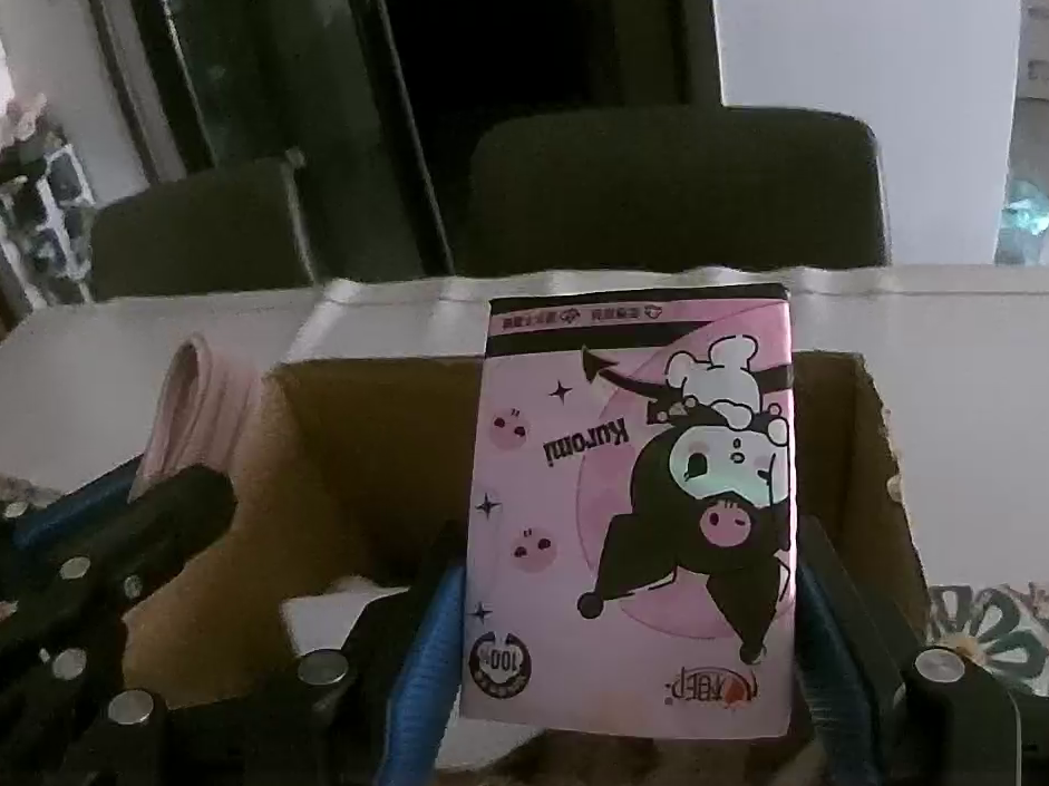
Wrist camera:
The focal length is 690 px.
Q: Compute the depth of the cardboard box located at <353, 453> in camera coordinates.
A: about 28 cm
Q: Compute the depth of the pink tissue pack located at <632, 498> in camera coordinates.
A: about 10 cm
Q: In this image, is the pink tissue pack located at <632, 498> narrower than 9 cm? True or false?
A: true
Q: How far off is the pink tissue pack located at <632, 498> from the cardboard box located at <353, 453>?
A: about 21 cm
